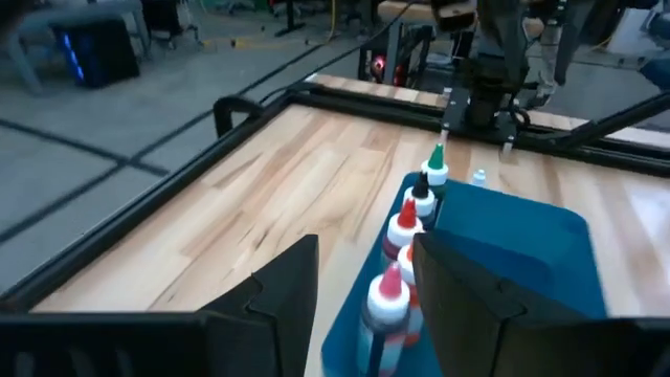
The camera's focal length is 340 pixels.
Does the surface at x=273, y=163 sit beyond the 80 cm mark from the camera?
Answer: No
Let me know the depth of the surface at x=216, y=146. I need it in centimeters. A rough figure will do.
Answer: Roughly 52 cm
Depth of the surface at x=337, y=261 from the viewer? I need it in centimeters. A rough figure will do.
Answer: Roughly 37 cm
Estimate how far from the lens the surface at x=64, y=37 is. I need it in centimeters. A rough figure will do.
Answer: Roughly 252 cm
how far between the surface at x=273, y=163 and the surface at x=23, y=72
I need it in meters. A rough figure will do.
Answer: Roughly 3.30 m
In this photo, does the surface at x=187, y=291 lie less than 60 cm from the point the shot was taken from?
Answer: Yes
